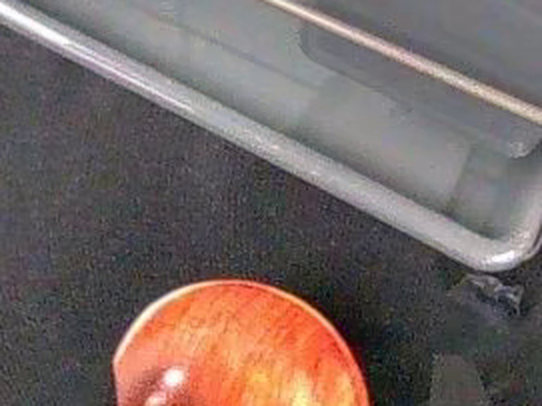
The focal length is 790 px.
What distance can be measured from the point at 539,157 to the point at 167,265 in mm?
100

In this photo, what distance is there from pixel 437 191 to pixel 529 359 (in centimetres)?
4.8

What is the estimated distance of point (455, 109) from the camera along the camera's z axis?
0.570 feet

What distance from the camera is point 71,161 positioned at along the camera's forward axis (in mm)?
217

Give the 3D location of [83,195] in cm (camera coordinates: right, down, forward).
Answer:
(-5.1, -0.2, 21.4)

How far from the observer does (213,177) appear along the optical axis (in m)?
0.217

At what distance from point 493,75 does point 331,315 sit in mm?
81

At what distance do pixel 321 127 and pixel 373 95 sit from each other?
17 mm

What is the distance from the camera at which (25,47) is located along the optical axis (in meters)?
0.226

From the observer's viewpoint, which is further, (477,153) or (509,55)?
(477,153)

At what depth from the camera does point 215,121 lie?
0.666 ft

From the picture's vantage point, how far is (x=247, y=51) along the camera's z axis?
0.217 meters

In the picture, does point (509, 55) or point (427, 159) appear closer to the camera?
point (509, 55)

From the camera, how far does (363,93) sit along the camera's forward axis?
0.702 ft

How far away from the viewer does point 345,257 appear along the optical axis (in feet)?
0.700

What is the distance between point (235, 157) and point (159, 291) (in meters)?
0.042

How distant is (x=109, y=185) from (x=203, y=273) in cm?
3.5

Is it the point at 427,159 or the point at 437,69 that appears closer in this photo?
the point at 437,69

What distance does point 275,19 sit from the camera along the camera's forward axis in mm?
221

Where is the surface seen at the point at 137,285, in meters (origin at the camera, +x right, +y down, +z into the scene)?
(-0.035, 0.021, 0.209)

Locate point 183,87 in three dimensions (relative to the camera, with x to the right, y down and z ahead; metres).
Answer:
(-0.023, -0.031, 0.205)
